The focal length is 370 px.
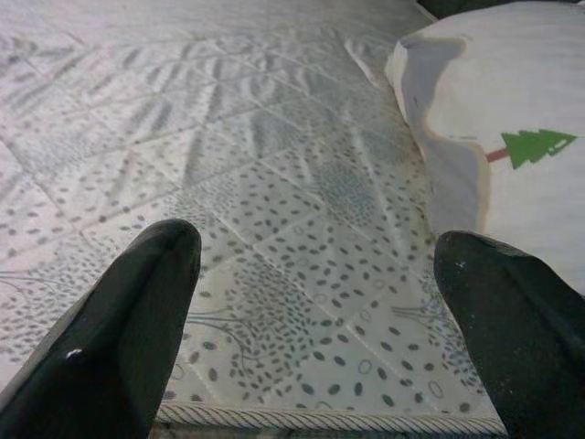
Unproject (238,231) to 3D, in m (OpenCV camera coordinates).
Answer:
(-0.053, 0.011, 0.323)

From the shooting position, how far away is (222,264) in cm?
29.4

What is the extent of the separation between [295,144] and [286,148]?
0.056 ft

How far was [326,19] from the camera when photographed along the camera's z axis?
3.005ft

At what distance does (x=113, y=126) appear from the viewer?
42.2cm

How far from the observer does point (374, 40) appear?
842 mm

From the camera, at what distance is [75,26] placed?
64.6 centimetres

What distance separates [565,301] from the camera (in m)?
0.064

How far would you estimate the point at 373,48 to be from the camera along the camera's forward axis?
0.798 m

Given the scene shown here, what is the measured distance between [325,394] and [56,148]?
0.353 meters

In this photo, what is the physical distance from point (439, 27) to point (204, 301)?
48.6 cm

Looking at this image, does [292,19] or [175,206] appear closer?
[175,206]

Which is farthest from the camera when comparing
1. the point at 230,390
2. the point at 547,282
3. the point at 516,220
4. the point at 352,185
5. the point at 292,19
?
the point at 292,19

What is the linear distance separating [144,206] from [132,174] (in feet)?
0.168

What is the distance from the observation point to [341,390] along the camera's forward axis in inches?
9.26

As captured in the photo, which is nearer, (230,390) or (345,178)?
(230,390)

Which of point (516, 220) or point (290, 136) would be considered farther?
point (290, 136)

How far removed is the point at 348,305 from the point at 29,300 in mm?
223

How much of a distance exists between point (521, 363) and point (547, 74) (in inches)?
13.61

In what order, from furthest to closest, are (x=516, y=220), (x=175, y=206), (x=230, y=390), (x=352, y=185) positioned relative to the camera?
(x=352, y=185)
(x=175, y=206)
(x=516, y=220)
(x=230, y=390)

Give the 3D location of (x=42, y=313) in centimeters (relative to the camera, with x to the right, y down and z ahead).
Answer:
(-16.9, 6.2, 24.2)

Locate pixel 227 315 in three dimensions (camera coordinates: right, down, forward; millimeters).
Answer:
(-51, 68, 260)

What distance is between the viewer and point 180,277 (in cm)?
8.6
